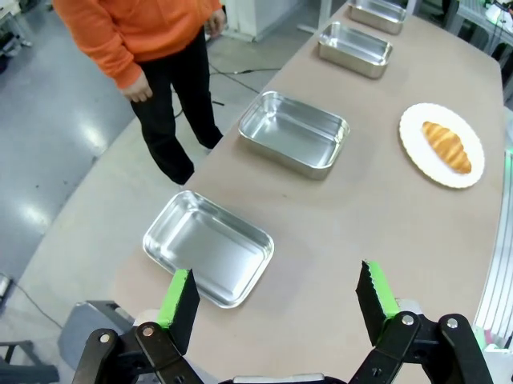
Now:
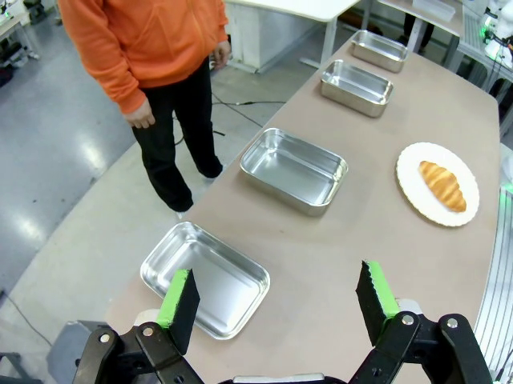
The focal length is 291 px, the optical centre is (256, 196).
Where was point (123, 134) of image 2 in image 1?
[122, 111]
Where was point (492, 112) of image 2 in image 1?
[495, 74]
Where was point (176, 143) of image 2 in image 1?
[176, 116]
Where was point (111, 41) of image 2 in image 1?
[102, 16]
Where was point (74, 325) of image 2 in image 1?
[82, 306]
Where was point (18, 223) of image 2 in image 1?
[21, 210]
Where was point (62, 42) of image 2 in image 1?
[54, 26]
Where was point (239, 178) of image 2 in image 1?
[238, 143]
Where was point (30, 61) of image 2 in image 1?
[23, 49]
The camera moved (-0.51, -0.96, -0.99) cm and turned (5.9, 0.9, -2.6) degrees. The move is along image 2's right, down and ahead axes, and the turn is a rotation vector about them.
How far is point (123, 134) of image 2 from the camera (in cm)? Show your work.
Same point in image 1: (122, 111)
Lens distortion: too large to triangulate
Estimated depth ≈ 190.9 cm
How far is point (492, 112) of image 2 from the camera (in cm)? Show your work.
Same point in image 1: (495, 74)
Lens distortion: too large to triangulate
Estimated depth ≈ 72.0 cm
